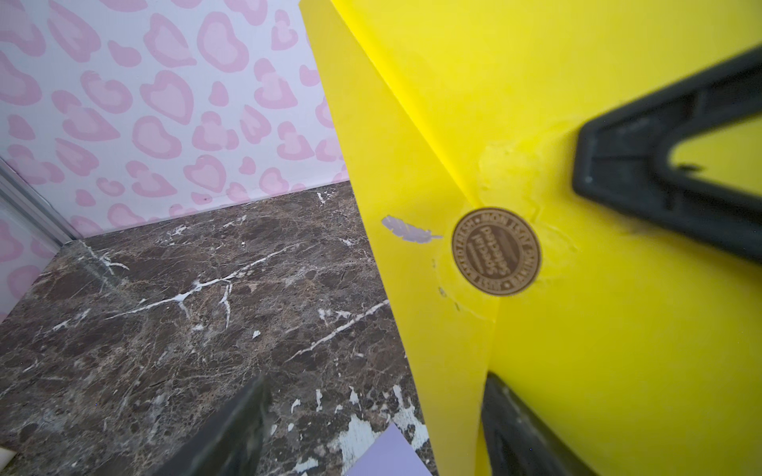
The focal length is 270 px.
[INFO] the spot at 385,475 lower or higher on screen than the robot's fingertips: lower
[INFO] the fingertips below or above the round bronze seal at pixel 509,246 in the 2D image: below
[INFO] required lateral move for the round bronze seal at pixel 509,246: right
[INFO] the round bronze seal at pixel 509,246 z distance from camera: 6.5 centimeters
